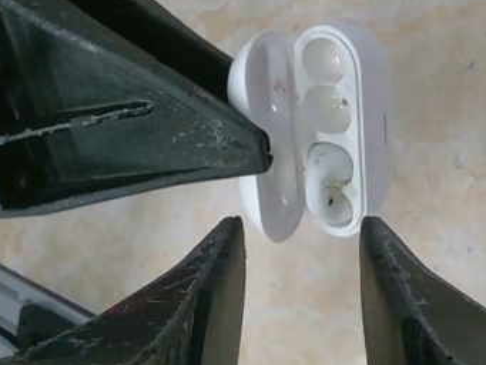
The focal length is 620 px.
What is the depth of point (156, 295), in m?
0.095
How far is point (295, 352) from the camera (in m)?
0.388
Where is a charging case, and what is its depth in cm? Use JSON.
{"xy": [308, 91], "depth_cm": 18.4}
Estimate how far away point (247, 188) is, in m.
0.186
